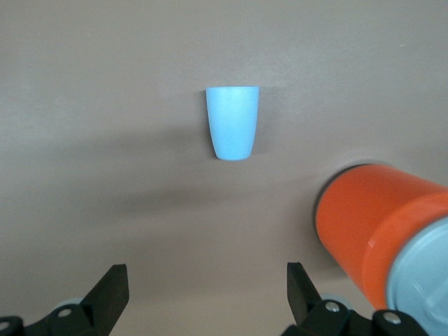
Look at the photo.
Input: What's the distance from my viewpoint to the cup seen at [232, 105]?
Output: The cup seen at [232, 105] sits 36.4 cm from the camera.
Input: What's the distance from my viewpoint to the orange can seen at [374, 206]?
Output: The orange can seen at [374, 206] sits 34.2 cm from the camera.
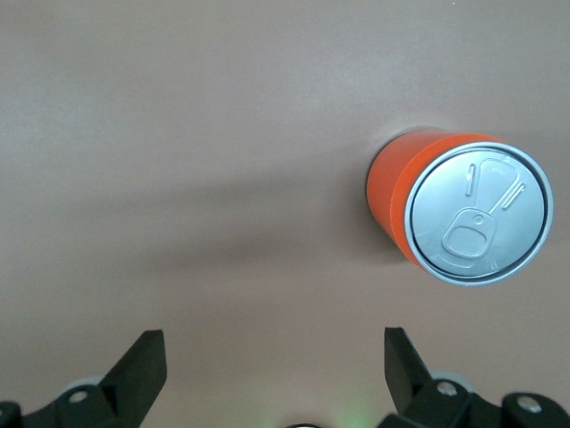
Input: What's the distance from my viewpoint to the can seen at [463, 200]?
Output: The can seen at [463, 200] sits 41.5 cm from the camera.
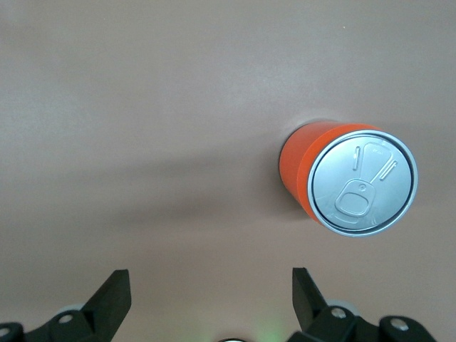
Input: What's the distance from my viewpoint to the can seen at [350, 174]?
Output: The can seen at [350, 174] sits 41.4 cm from the camera.
